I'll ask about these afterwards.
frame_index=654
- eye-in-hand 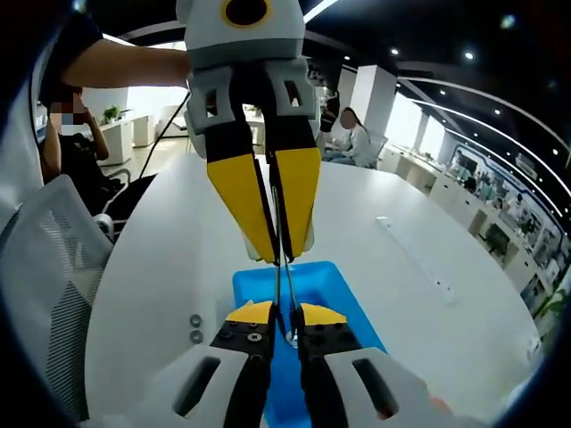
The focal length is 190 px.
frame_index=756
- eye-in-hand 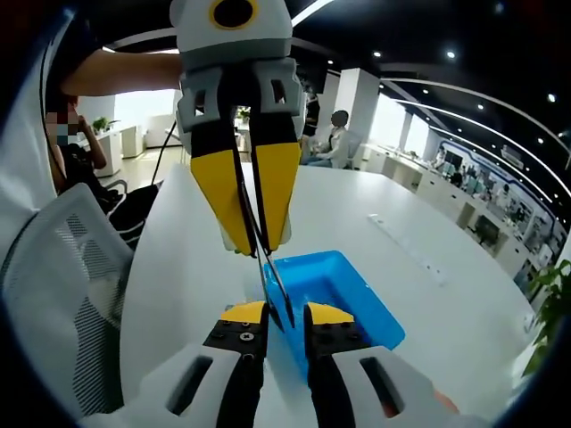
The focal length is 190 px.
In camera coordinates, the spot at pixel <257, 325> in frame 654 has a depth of 77 millimeters.
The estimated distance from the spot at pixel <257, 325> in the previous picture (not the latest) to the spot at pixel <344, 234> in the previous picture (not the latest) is 323 millimeters.
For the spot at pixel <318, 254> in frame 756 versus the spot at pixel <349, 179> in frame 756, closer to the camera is the spot at pixel <318, 254> in frame 756.
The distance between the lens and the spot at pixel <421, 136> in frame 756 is 4311 millimeters.
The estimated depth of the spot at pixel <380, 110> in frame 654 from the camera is 3287 millimeters.
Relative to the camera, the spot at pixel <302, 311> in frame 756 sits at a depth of 229 millimeters.
